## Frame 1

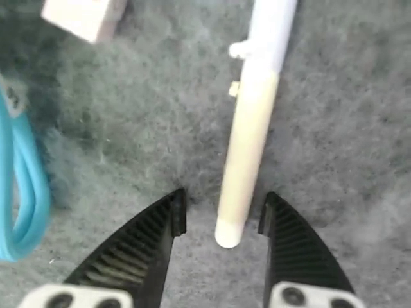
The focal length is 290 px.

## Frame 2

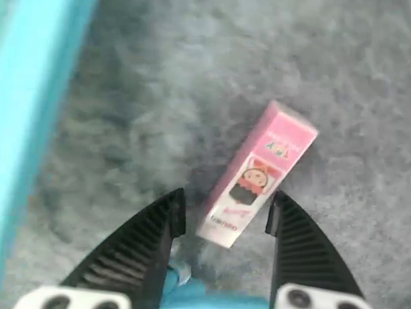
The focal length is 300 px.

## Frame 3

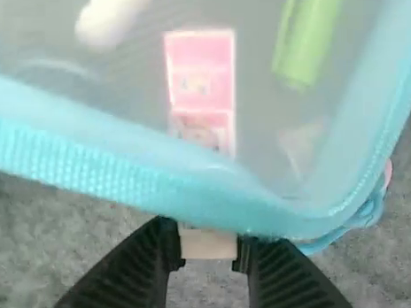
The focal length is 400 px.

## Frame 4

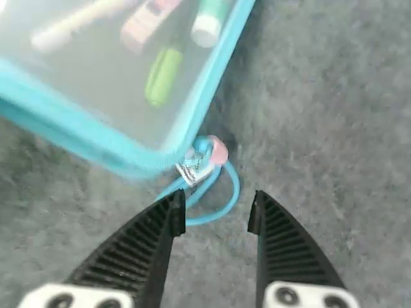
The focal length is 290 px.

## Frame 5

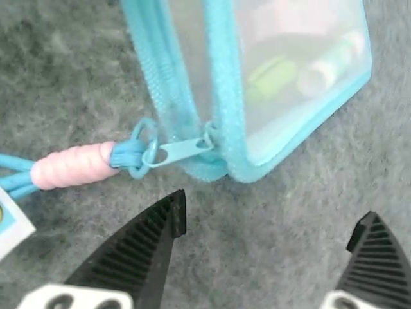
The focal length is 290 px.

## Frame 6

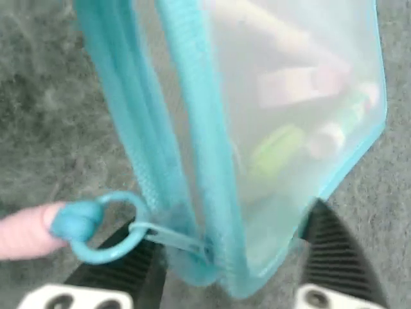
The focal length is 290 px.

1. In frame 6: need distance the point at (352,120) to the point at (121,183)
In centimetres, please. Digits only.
17.3
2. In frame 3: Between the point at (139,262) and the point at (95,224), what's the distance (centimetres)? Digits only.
13.3
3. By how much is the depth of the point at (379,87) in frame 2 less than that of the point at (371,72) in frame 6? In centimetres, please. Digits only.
12.2
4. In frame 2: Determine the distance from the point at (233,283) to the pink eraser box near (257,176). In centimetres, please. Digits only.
7.1
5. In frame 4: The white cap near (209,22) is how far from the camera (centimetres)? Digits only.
20.4
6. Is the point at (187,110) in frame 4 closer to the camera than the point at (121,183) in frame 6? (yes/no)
No
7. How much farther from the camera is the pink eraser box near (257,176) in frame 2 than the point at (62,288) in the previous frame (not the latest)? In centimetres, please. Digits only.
3.9
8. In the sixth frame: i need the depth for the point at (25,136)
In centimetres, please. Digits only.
13.8
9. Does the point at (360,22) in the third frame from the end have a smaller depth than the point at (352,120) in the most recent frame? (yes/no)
No
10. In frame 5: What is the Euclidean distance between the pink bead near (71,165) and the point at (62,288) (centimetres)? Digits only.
5.4
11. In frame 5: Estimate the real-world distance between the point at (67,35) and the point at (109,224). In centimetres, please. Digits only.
9.7
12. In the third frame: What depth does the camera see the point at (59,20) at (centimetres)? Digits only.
17.3
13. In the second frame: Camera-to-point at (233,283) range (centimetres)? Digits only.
15.1
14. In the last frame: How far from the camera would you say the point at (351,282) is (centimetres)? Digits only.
8.0
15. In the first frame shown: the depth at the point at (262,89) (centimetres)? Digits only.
9.7
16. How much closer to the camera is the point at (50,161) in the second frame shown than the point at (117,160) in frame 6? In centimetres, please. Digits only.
2.8
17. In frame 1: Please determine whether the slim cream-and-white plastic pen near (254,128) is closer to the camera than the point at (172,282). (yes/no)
Yes
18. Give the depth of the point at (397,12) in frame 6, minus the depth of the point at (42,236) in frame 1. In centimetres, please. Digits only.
13.9
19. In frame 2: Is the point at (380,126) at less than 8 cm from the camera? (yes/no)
No
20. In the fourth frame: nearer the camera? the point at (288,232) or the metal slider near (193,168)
point at (288,232)
